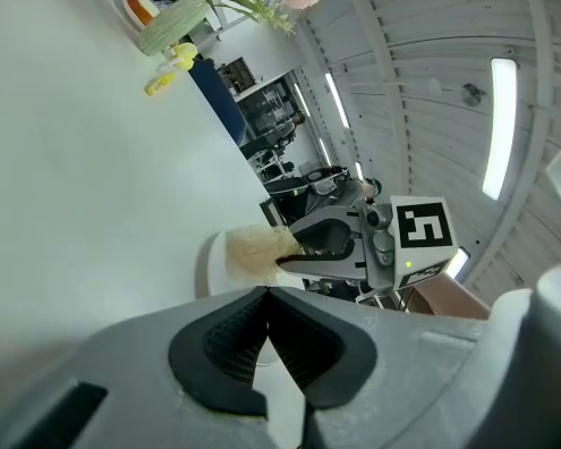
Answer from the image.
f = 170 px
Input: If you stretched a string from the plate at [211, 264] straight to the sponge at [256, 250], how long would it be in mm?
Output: 59
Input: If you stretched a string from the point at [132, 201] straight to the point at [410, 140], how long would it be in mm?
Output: 3527
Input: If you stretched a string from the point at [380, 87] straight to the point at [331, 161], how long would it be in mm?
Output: 2530
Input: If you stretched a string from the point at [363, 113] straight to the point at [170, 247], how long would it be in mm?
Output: 4330
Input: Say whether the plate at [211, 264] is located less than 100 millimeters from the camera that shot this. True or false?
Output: false
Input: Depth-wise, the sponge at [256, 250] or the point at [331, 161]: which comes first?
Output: sponge at [256, 250]
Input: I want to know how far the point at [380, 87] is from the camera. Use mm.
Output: 2197
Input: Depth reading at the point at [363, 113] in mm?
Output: 3140
